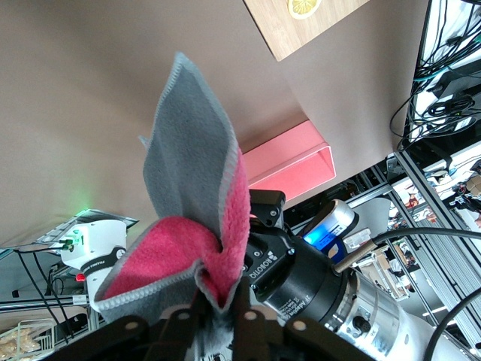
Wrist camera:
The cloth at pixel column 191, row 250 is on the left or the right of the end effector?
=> Left.
